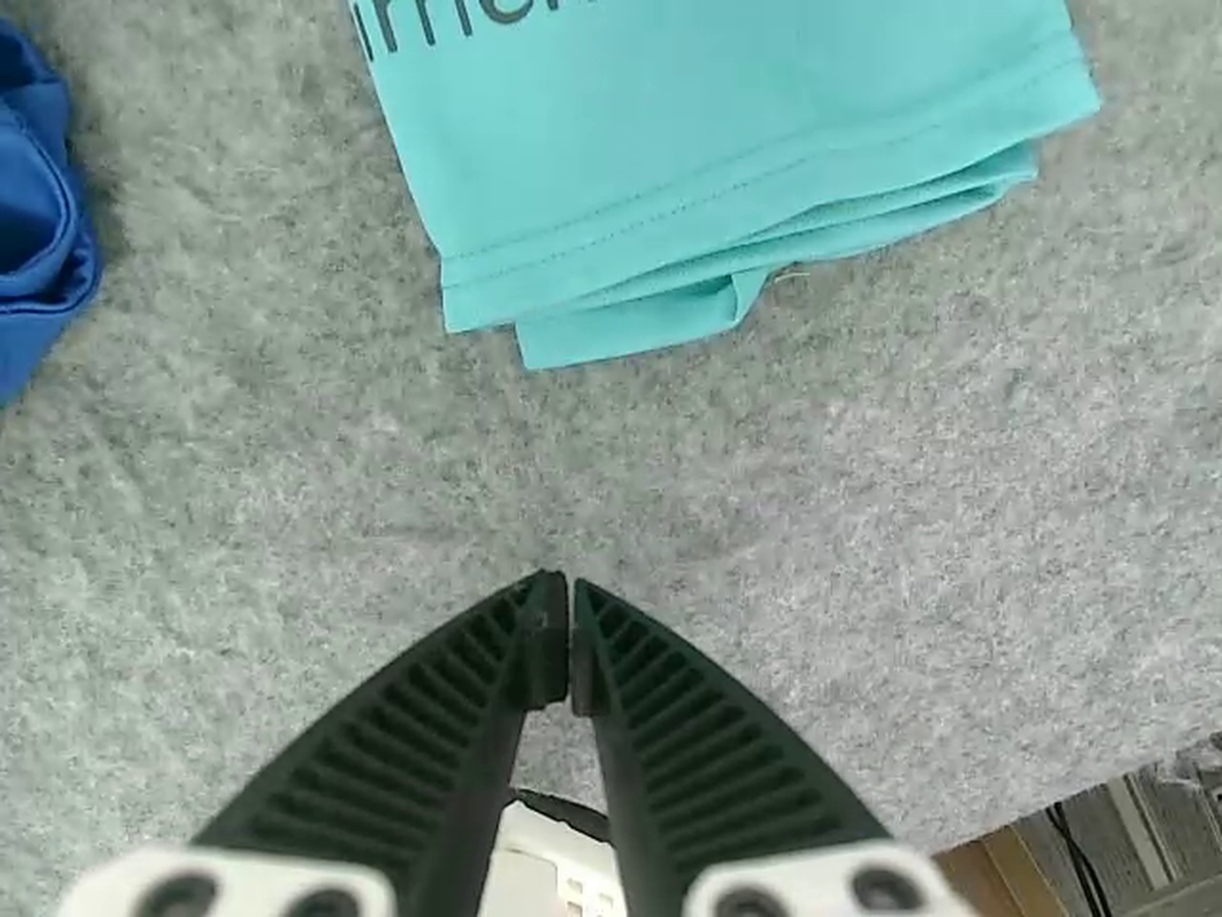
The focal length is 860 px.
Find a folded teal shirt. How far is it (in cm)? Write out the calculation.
Location: (726, 151)
Edges: (407, 184), (1014, 184)
Span in the image = 1014 − 407 = 607 px
Real span ≈ 13.8 cm
Distance = focal length × real span ÷ span in the image = 860 × 13.8 ÷ 607 = 19.6 cm
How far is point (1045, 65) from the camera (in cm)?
18.4
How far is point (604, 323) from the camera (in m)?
0.209
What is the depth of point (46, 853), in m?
0.278
